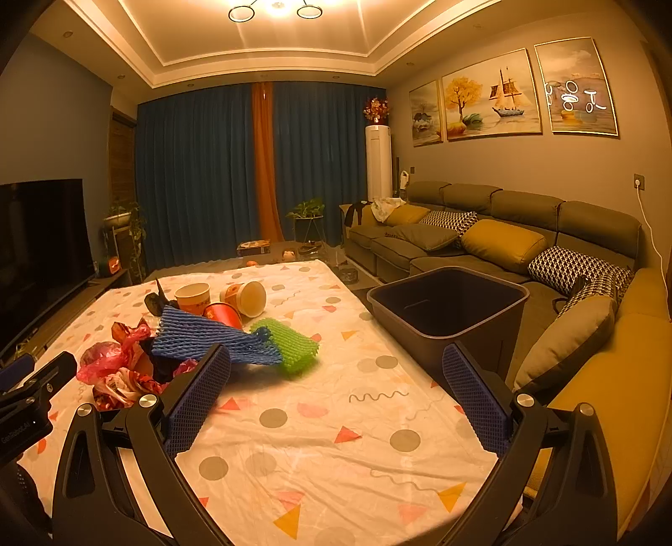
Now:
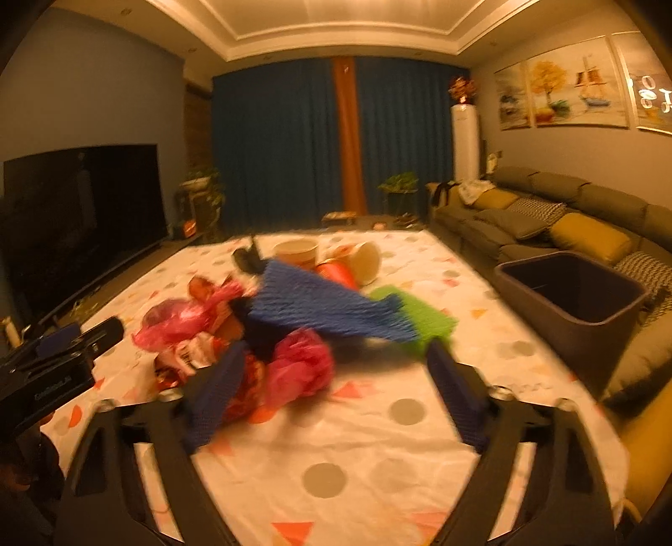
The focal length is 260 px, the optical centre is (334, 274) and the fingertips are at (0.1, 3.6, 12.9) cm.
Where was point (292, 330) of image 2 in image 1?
[182, 361]
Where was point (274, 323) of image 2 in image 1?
[171, 356]
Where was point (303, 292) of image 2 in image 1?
[190, 331]
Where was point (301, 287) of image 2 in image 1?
[189, 327]
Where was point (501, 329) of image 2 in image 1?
[368, 346]
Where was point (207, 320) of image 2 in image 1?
[126, 358]
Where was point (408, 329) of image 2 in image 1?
[275, 354]
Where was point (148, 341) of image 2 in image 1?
[86, 376]
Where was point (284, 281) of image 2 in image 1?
[177, 323]
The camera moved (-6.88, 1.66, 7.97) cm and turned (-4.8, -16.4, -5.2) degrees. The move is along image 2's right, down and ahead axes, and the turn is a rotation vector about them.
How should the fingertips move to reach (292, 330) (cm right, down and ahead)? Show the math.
In image 1: (182, 361)
Lens distortion: too large to triangulate
Depth ≈ 23.9 cm
Right of the camera ≈ -4.0 cm
Down from the camera ≈ 5.3 cm
Offset = (right, down, depth) - fingertips = (-4.0, 5.3, 23.9) - (0.1, 3.6, 12.9) = (-4.1, 1.7, 11.0) cm
Would the fingertips close on that exact spot? no
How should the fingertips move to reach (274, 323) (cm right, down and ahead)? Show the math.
In image 1: (171, 356)
Lens distortion: too large to triangulate
Depth ≈ 23.2 cm
Right of the camera ≈ -5.5 cm
Down from the camera ≈ 4.5 cm
Offset = (right, down, depth) - fingertips = (-5.5, 4.5, 23.2) - (0.1, 3.6, 12.9) = (-5.6, 0.9, 10.3) cm
Would the fingertips close on that exact spot? no
